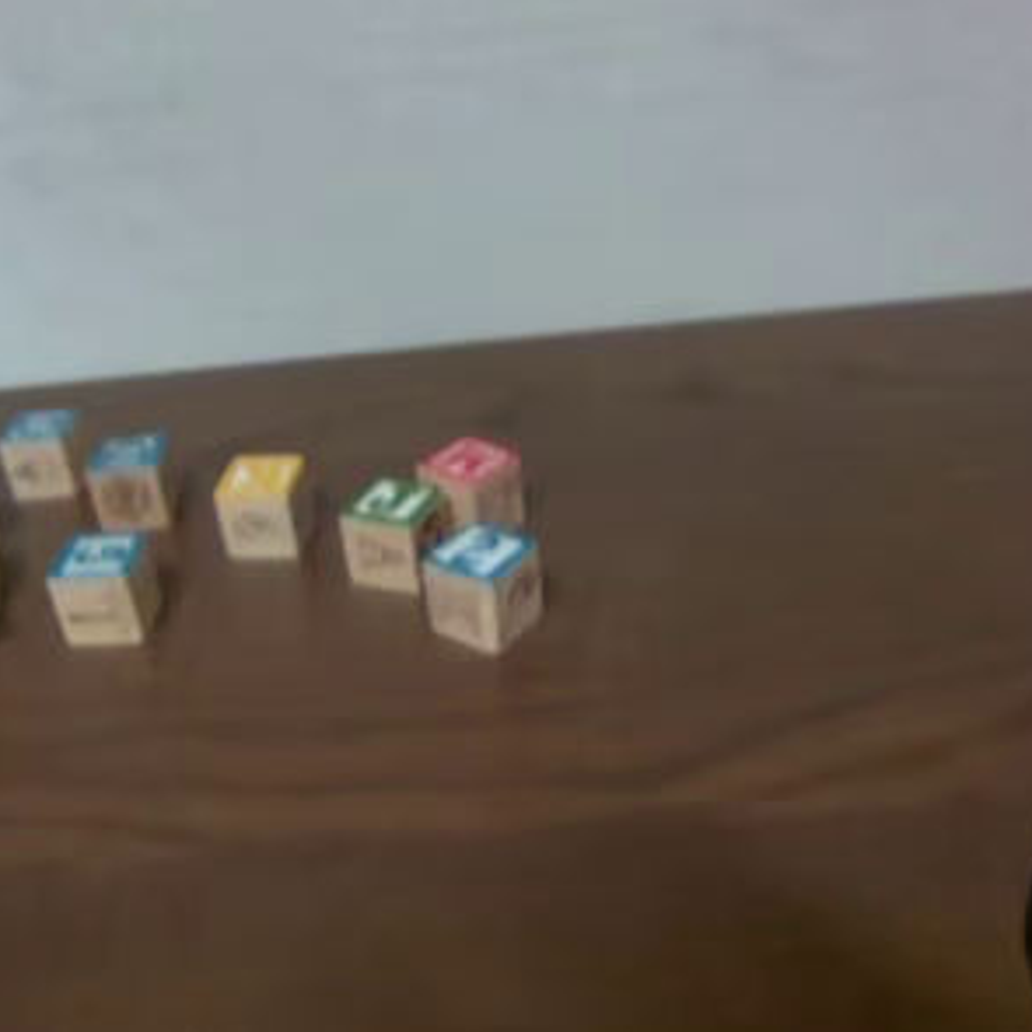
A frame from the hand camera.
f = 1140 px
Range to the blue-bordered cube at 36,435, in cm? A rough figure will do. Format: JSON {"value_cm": 51}
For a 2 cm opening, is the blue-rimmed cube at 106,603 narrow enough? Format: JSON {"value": false}
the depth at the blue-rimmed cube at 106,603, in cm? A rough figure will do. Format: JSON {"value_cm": 41}
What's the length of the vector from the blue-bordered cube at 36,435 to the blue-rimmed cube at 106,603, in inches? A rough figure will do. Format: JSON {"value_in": 5}
